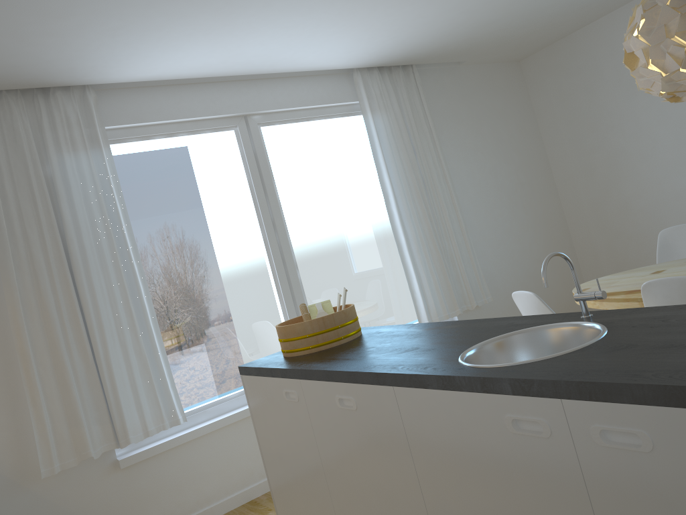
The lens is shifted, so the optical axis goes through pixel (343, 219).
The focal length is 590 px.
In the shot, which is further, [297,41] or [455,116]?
[455,116]

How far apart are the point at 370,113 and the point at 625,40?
204 centimetres

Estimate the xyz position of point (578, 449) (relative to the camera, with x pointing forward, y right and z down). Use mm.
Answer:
(1238, 491, 479)

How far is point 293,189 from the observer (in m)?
4.38

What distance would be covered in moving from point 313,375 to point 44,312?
186cm

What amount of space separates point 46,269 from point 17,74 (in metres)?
1.06

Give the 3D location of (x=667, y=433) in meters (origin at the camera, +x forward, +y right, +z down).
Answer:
(1.07, 0.58, 0.38)

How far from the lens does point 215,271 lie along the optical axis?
3.95 m

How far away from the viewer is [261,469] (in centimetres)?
376

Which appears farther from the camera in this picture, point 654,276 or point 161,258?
point 161,258

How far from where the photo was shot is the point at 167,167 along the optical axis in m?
3.91

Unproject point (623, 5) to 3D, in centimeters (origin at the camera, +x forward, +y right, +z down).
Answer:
(493, 233, -179)

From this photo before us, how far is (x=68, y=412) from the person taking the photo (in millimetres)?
3181

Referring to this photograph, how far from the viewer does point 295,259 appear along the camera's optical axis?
426cm

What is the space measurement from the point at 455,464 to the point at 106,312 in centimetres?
243

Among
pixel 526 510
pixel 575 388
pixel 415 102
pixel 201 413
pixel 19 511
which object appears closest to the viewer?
pixel 575 388

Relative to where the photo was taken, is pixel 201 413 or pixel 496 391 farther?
pixel 201 413

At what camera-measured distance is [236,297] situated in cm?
399

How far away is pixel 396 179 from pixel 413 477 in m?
3.13

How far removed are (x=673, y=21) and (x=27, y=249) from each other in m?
3.50

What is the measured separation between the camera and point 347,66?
457cm

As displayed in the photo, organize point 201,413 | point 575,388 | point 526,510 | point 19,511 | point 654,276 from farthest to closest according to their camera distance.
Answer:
1. point 201,413
2. point 654,276
3. point 19,511
4. point 526,510
5. point 575,388

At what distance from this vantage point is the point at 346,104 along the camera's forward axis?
4.74 m
